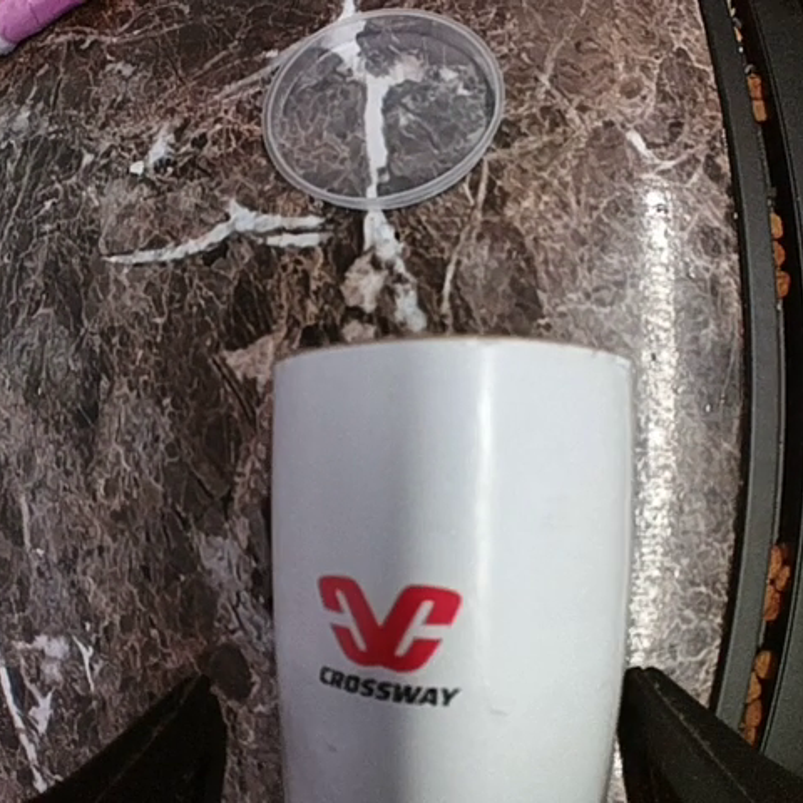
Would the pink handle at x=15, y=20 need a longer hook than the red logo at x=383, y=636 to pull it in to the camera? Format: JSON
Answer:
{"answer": "yes"}
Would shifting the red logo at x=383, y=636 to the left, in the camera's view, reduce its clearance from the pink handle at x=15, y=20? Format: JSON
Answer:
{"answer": "yes"}
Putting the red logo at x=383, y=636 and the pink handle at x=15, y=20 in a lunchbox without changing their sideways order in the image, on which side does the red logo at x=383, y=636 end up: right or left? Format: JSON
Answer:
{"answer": "right"}
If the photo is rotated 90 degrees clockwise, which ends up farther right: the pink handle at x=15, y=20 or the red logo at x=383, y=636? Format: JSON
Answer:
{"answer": "the pink handle"}
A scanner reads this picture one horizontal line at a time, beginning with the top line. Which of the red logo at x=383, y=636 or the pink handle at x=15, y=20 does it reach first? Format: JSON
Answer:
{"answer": "the pink handle"}
